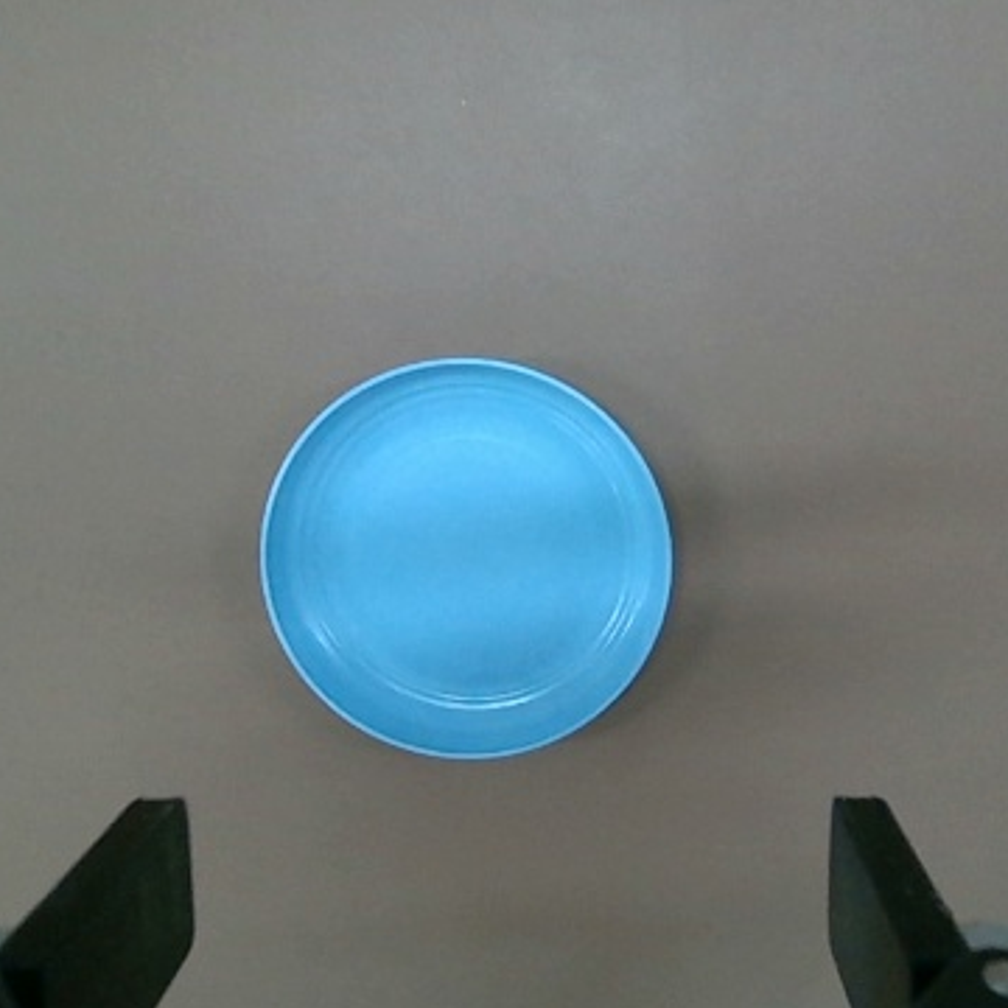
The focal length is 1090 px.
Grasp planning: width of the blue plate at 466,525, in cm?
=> Best guess: 19.7 cm.
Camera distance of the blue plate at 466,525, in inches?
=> Looks like 21.2 in.
